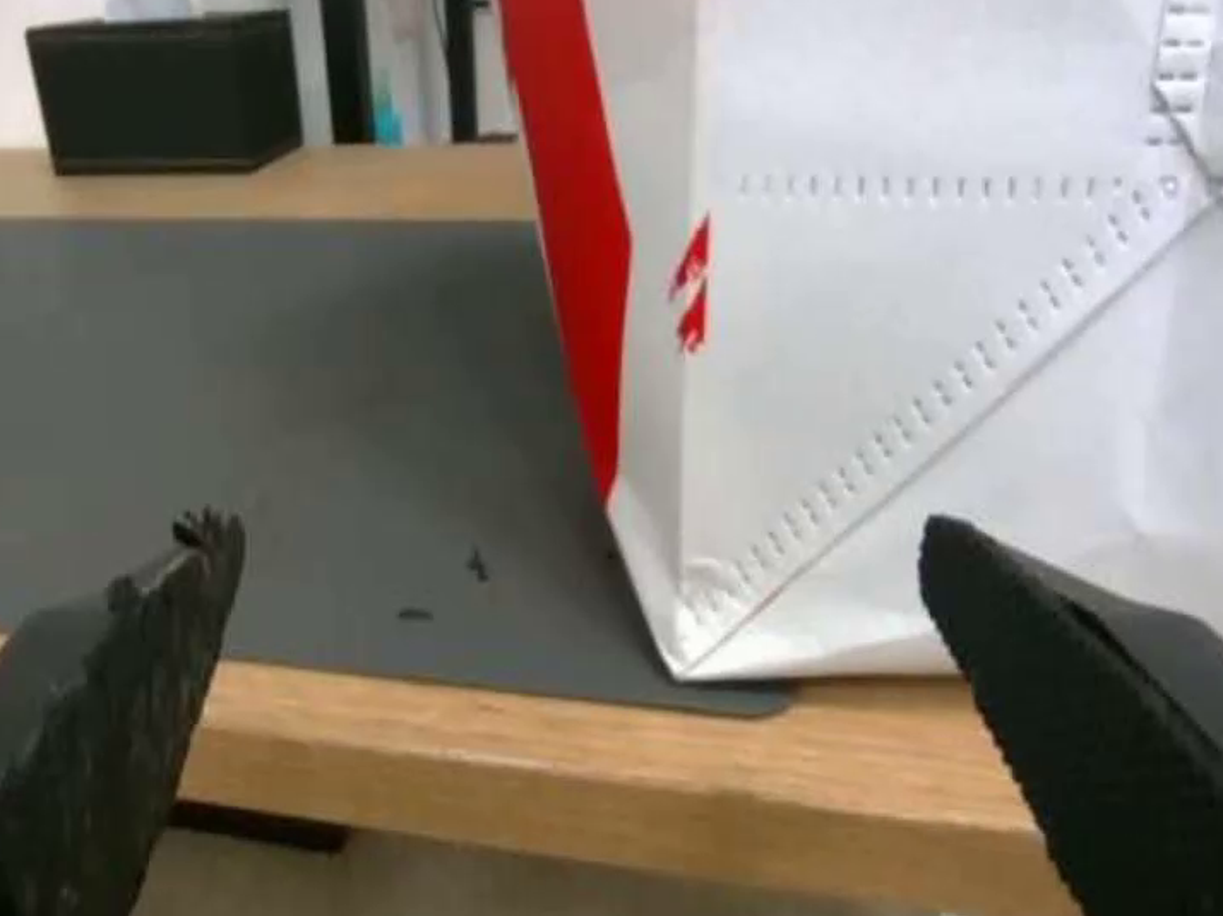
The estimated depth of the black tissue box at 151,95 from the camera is 74 centimetres.
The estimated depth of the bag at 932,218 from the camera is 18 centimetres.
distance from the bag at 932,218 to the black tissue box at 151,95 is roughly 74 centimetres
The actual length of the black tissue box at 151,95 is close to 23 centimetres.
